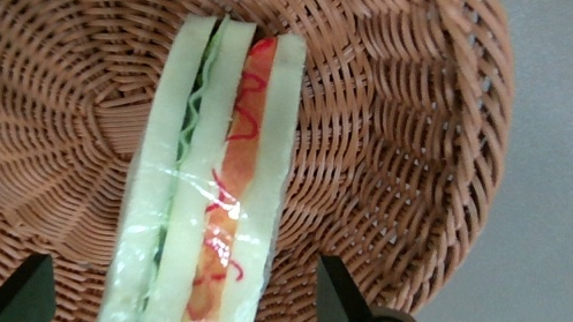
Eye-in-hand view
If I'm the end effector, what's the offset to the sandwich located at column 209, row 216 from my fingertips in mm? Number only. Count right and down and forward as positive. [+8, -23, -13]
Gripper needs to go left or right to reach the basket located at column 12, row 54? left
What advance is still needed to bring the fingertips level with the basket located at column 12, row 54 in mm? Number only. 50
